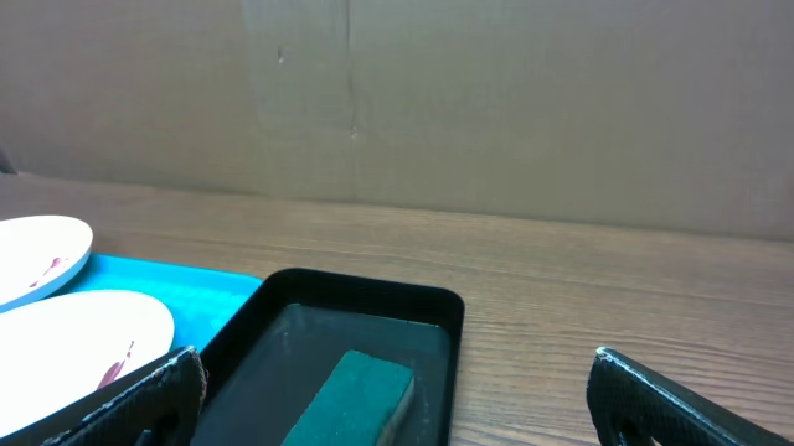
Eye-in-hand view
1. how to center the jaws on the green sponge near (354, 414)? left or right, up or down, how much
Just 2.6 cm to the left and 15.1 cm down.
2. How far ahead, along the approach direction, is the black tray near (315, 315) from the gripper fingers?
That'd be 24.9 cm.
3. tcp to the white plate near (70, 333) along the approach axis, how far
21.2 cm or so.
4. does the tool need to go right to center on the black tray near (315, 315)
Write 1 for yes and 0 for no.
0
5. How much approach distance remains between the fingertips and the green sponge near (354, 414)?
Still 11.3 cm.
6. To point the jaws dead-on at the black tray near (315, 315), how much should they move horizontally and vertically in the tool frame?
The sideways and vertical offset from the gripper's axis to the black tray near (315, 315) is 7.8 cm to the left and 17.6 cm down.
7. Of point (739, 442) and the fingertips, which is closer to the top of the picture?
The fingertips are closer to the top edge than point (739, 442).
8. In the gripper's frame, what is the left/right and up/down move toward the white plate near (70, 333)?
To line the gripper up with the white plate near (70, 333) in its own frame, it should move 29.4 cm to the left and 17.1 cm down.
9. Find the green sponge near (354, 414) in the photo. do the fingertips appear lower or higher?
The fingertips are higher in the photo.
